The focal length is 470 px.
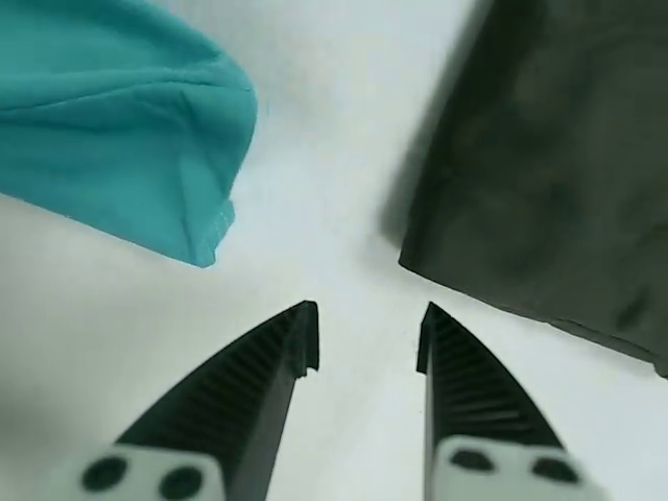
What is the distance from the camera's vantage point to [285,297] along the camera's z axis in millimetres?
200

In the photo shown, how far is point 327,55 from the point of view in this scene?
17.3 centimetres

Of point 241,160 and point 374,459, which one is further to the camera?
point 374,459

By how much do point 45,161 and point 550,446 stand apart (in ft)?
0.609

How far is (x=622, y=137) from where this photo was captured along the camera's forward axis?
0.542 feet

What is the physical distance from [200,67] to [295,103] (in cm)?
3.6

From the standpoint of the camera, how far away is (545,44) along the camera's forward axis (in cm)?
15.8

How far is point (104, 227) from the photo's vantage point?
0.184 meters

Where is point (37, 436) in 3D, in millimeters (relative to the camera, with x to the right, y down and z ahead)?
(-138, 83, 210)

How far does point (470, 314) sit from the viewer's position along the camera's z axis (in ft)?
0.681

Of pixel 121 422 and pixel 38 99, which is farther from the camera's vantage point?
pixel 121 422

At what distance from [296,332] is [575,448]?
0.185 m

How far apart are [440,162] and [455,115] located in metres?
0.018

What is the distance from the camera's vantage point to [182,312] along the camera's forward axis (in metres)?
0.199

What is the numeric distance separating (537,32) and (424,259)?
3.33 inches

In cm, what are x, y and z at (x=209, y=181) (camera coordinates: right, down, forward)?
(-5.2, -2.7, 18.2)

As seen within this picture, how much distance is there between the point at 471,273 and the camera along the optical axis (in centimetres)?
17.1

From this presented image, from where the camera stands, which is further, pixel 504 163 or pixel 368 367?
pixel 368 367

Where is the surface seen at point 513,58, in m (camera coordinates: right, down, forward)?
(0.057, -0.065, 0.160)

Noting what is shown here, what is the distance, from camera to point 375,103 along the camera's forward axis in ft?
0.588
